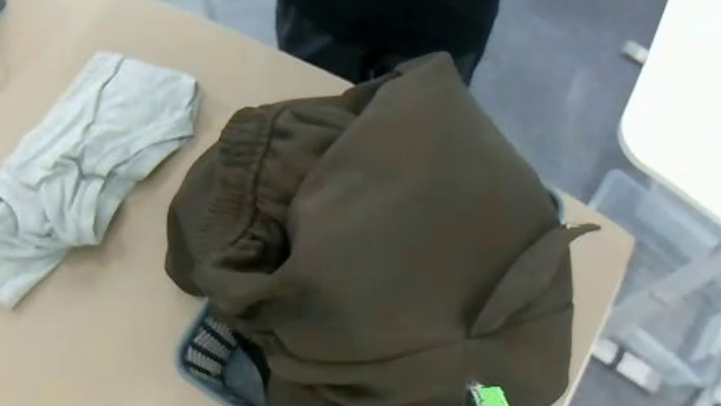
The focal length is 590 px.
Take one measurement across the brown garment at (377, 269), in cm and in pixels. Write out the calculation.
Real size ≈ 23.2 cm
Edges: (263, 349), (527, 165)
Size in pixels = √((527 - 263)² + (349 - 165)²) = 322 px
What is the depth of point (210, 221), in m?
0.435
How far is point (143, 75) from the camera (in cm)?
66.8
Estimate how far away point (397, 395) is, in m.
0.385
